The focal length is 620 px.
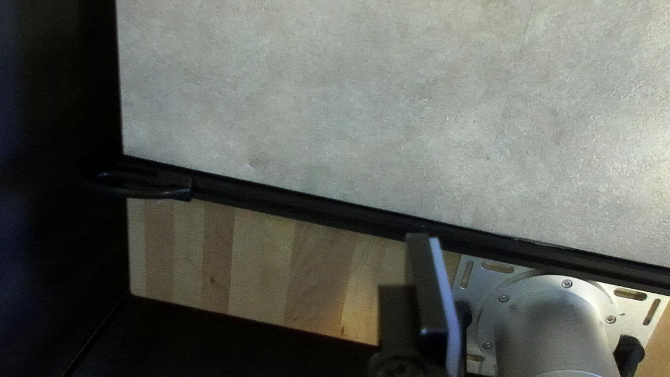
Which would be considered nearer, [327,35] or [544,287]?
[327,35]

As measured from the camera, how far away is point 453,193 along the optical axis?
0.50m

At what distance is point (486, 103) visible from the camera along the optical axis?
1.536ft

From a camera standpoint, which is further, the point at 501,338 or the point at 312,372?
the point at 312,372

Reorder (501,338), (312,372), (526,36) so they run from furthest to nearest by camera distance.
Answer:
(312,372), (501,338), (526,36)

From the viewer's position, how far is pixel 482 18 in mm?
443

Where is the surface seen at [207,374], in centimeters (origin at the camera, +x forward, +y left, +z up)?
(88.9, 18.7, -27.5)

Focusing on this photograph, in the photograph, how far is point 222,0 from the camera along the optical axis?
1.538 ft

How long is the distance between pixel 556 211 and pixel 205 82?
304 millimetres

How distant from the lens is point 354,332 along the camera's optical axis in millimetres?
594

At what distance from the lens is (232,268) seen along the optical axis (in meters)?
0.58

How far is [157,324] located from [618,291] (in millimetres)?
708

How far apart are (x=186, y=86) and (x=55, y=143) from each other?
0.845 feet

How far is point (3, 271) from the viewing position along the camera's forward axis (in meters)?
0.66

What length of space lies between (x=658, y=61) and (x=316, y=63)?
248mm

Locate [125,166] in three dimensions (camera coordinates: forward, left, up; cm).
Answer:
(53.2, 17.8, 1.8)

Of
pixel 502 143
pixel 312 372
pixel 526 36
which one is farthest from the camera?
pixel 312 372

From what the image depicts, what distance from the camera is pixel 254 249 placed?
571 mm

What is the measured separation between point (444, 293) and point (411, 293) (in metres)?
0.01

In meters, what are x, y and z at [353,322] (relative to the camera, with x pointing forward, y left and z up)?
(0.589, -0.018, -0.132)

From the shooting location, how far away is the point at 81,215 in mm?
786

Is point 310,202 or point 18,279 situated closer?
point 310,202

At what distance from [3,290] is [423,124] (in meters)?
0.49
